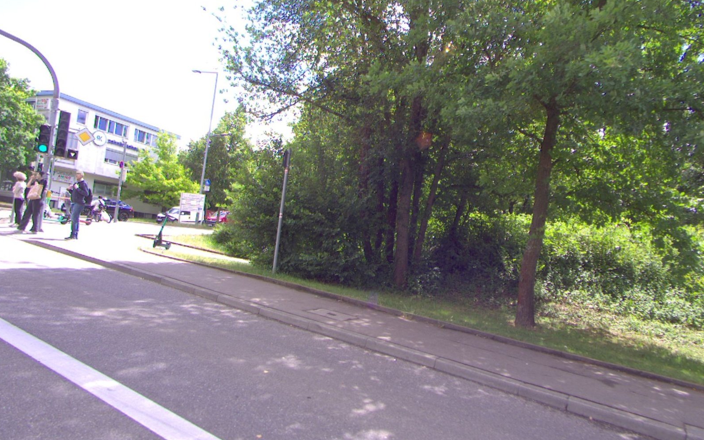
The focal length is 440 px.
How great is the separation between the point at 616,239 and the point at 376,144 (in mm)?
7425

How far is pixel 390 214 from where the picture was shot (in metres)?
13.3

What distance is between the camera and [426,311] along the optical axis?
846 cm

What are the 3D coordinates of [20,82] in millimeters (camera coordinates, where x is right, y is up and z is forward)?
(-26493, 10615, 37271)

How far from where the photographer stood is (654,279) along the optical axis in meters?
10.8

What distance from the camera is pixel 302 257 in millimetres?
11399

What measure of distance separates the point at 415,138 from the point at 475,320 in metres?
5.17

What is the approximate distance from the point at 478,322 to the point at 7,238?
1208 cm

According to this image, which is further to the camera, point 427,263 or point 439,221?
point 439,221

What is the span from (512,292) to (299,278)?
18.9ft

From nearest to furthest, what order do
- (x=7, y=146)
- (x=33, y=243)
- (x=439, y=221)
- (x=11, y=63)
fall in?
1. (x=33, y=243)
2. (x=439, y=221)
3. (x=7, y=146)
4. (x=11, y=63)

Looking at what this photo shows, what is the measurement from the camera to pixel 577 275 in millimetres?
11788

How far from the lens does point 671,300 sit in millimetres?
9973

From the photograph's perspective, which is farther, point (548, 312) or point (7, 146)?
point (7, 146)

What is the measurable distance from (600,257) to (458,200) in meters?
4.38

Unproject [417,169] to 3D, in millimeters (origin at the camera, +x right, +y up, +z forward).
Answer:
(1861, 1357, 12247)

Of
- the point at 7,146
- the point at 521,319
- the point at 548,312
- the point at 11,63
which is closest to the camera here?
the point at 521,319

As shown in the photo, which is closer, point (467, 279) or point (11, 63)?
point (467, 279)

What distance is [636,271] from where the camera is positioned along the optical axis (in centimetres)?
1102

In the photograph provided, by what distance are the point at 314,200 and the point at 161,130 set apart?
45.9 meters

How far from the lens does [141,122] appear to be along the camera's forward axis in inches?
2019

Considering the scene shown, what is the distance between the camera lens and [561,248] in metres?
12.2

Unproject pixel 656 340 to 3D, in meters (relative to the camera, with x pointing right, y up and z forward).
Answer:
(6.45, -2.46, 8.80)
